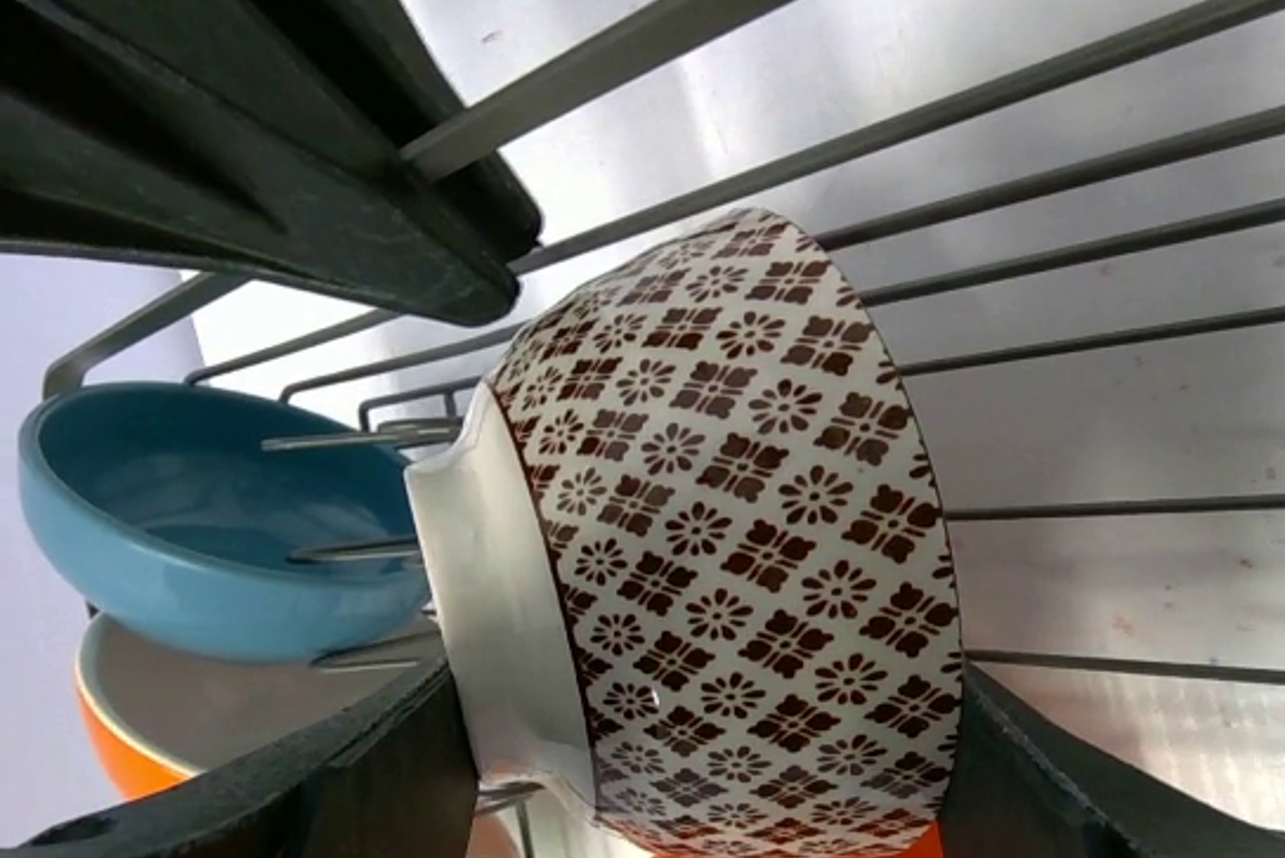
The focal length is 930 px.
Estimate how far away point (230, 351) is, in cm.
46.1
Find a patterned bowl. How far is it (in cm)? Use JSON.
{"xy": [686, 542], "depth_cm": 10.9}
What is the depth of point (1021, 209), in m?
0.191
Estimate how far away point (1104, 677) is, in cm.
19.9
